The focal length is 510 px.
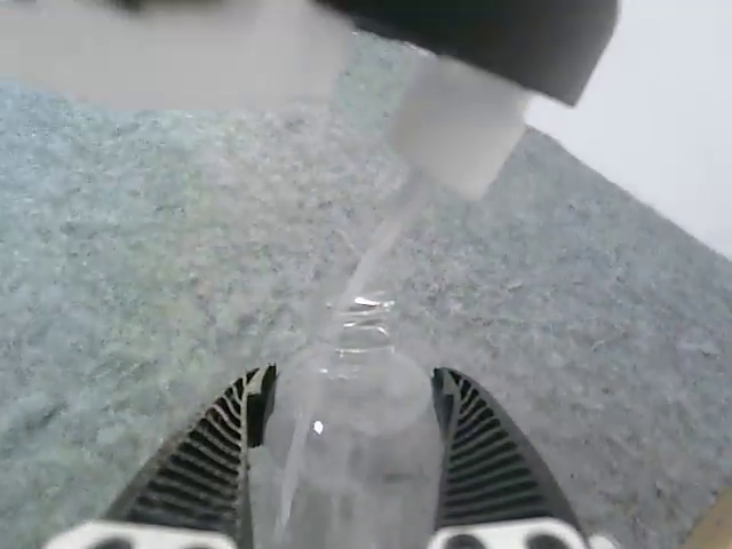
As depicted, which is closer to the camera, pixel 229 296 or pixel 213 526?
pixel 213 526

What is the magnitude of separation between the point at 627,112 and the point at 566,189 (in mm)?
101

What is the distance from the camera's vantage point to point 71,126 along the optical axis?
13.13 inches

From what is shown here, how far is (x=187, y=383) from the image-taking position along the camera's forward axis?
236 millimetres

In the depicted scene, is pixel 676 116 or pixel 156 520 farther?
pixel 676 116

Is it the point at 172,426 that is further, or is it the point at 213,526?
the point at 172,426

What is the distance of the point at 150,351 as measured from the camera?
9.56 inches

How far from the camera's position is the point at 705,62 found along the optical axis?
38.5cm

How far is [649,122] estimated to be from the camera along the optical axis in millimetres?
409

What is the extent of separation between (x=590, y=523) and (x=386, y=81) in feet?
1.13

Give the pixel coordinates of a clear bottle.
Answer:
(344,469)

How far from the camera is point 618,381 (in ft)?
0.91

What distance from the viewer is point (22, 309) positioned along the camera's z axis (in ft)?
0.81

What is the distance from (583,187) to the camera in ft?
1.27

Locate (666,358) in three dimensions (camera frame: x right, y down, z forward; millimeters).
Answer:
(165, 48, 295)

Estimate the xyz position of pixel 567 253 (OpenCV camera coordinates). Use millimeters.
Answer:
(124, -14, 334)

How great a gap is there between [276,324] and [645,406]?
197 millimetres

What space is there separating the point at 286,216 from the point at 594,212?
0.712 feet
